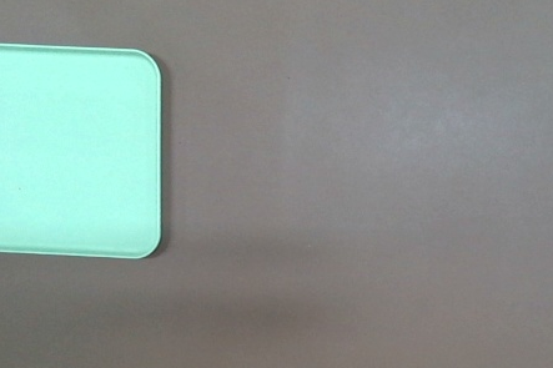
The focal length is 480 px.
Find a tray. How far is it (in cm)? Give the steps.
Location: (50, 127)
Edges: (49, 46), (49, 253)
Size in the image = 253 − 46 = 207 px
True size ≈ 26.8 cm
Distance = focal length × true size / size in the image = 480 × 26.8 / 207 = 62.1 cm
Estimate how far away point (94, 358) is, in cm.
66.3
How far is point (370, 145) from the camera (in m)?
0.617
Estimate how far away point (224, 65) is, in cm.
60.8
